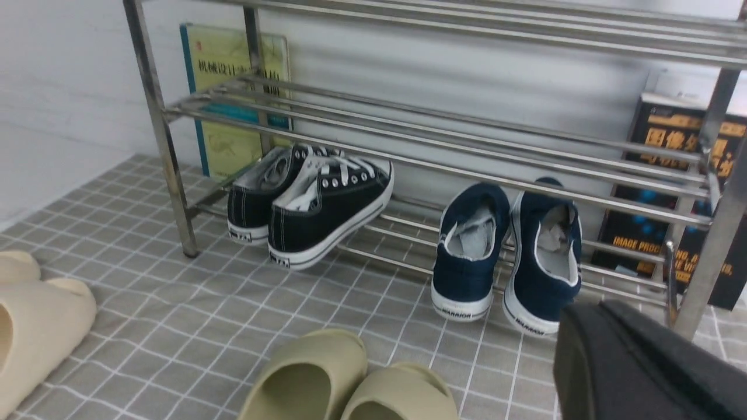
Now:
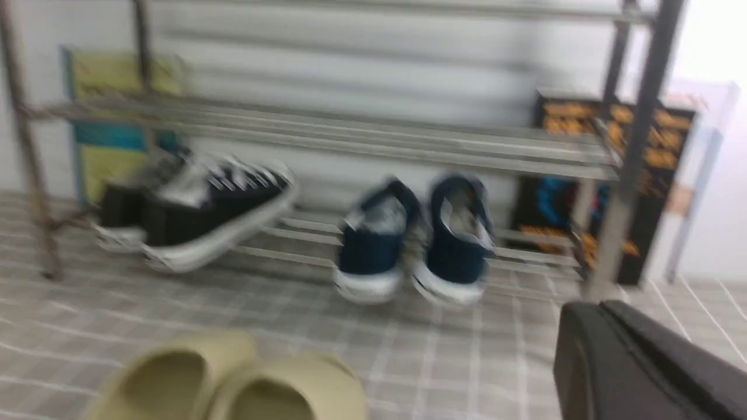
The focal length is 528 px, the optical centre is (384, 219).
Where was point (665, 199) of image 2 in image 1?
out of view
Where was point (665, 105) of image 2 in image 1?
out of view
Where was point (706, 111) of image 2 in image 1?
out of view
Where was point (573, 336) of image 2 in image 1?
on the gripper
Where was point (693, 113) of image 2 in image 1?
out of view
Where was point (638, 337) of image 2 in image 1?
on the gripper
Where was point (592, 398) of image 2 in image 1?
on the gripper
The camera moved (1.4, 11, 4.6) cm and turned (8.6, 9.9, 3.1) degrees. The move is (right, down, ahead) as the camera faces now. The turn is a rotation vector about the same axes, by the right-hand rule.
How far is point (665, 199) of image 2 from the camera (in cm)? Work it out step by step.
Match in image 1: out of view, so can't triangulate
Estimated depth: about 67.7 cm
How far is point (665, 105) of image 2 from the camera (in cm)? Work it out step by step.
Match in image 1: out of view, so can't triangulate
Estimated depth: about 64.4 cm
